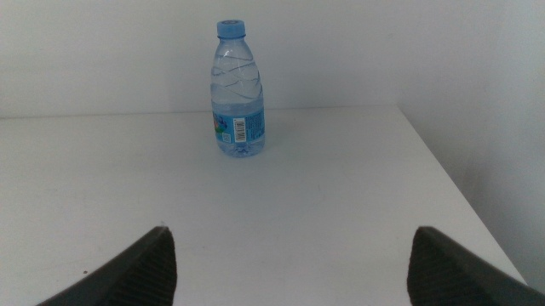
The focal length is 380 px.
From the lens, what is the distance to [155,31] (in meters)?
0.571

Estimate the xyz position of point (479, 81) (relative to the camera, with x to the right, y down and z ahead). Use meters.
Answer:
(0.341, -0.119, 0.623)

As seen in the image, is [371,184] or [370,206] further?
[371,184]

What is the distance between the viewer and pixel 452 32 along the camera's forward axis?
0.583 metres

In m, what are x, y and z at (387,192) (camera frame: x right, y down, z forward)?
(0.133, 0.042, 0.428)

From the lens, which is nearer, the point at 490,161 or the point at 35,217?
the point at 35,217

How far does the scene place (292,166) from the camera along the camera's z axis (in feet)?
1.583

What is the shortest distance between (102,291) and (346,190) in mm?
373

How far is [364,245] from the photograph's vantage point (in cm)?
35.6

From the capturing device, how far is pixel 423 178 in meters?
0.450

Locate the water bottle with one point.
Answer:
(236, 89)

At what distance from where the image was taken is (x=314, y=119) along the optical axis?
0.606 m

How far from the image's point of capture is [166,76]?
608mm

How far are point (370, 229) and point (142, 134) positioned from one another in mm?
364

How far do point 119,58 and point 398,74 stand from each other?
1.428ft

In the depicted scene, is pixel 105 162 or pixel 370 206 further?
pixel 105 162

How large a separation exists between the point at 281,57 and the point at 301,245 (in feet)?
1.103

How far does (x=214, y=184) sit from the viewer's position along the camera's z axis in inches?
17.81
